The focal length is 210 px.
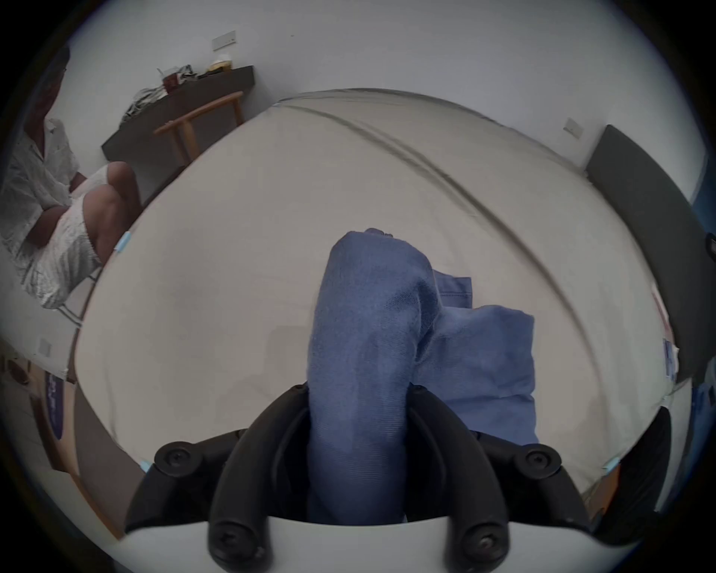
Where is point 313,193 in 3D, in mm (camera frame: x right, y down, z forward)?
(-68, -141, 294)

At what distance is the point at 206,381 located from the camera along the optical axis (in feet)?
0.511

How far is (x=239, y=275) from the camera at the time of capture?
0.218 meters

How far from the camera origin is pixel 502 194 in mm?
329

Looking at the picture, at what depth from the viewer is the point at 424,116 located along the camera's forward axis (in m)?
0.581

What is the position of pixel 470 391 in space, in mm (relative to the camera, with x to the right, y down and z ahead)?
(91, 85, 144)

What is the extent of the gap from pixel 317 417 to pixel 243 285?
0.182m

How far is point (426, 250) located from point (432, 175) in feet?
0.613

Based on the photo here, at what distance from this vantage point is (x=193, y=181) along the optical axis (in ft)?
1.114

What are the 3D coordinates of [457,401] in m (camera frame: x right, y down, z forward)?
(0.078, 0.091, 0.141)

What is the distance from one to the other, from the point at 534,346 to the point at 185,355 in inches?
14.86

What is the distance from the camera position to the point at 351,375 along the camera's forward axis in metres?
0.081

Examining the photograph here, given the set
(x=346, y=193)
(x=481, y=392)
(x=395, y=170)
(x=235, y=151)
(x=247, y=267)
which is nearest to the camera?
(x=481, y=392)

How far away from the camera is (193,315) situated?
190 mm

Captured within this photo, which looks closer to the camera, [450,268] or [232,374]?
[232,374]

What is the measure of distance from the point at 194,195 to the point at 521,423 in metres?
0.586

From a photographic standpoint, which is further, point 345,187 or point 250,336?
point 345,187

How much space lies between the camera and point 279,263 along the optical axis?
0.744 ft

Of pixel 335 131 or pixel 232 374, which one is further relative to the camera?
pixel 335 131

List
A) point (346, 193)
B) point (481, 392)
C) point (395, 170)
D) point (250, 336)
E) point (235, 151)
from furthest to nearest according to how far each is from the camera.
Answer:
point (235, 151) > point (395, 170) > point (346, 193) > point (250, 336) > point (481, 392)

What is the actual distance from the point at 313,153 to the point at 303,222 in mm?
214

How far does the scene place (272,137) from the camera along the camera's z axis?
43.2 cm

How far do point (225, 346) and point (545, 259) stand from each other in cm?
44.2
